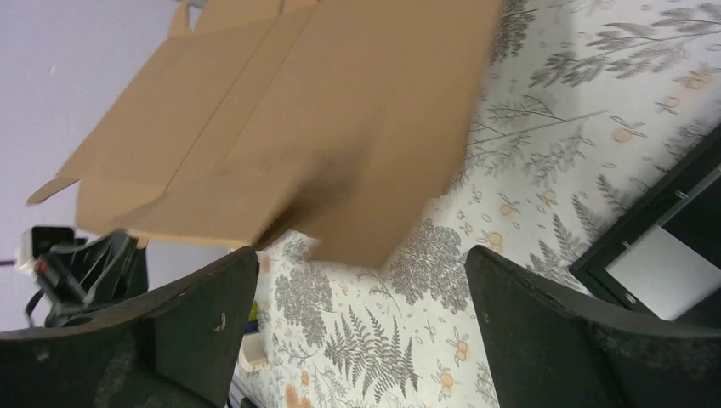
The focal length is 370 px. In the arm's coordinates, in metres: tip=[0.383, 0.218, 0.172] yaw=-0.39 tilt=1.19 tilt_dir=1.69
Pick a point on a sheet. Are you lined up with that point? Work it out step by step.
Sheet: pixel (599, 106)
Spot straight below the gripper: (548, 243)
Error right in the picture ≈ 0.036 m
Error up in the picture ≈ 0.087 m
Picture right, in the arm's axes = (cos(yaw), sin(yaw)) = (cos(-0.39), sin(-0.39)) = (0.925, -0.380)
Picture up, in the arm's axes = (-sin(yaw), cos(yaw)) = (0.380, 0.925)
Move = error right × picture right + error up × picture up = 0.036 × (0.925, -0.380) + 0.087 × (0.380, 0.925) = (0.066, 0.067) m
Target = tip + move = (0.383, 0.218) + (0.066, 0.067) = (0.449, 0.285) m
Length of the move = √(0.066² + 0.067²) = 0.094 m
Lined up (within 0.02 m)? 0.094 ≥ 0.02, so no
